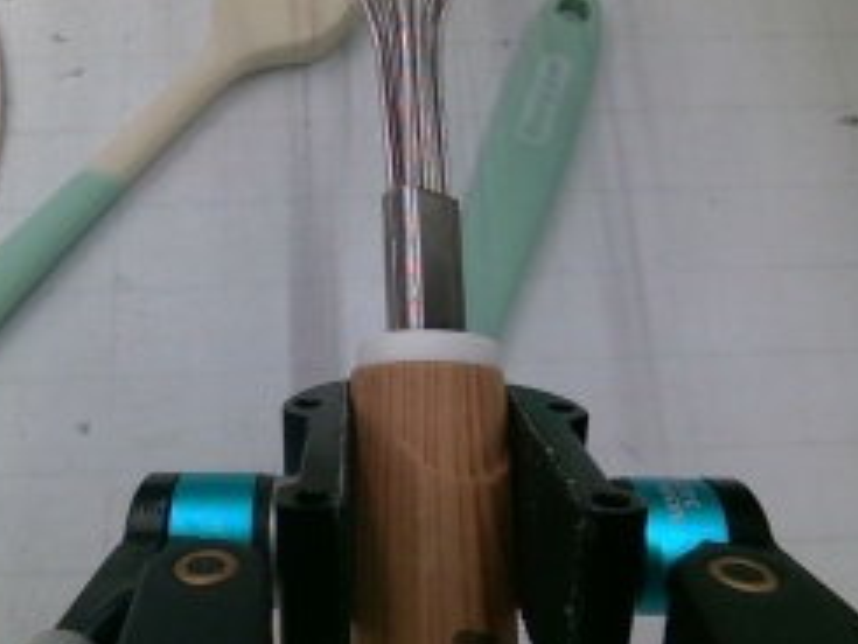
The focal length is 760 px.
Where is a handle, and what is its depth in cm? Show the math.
Location: (527, 148)
Endpoints: (481, 145), (561, 171)
Size in pixels = sqrt((561 - 481)^2 + (171 - 145)^2) = 84 px
Actual size: about 1.8 cm
Depth = focal length * actual size / size in pixels = 760 * 1.8 / 84 = 16.3 cm
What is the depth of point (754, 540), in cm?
7.3
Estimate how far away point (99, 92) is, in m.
0.173
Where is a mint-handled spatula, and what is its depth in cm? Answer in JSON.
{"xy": [274, 29], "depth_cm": 17.0}
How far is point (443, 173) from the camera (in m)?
0.102
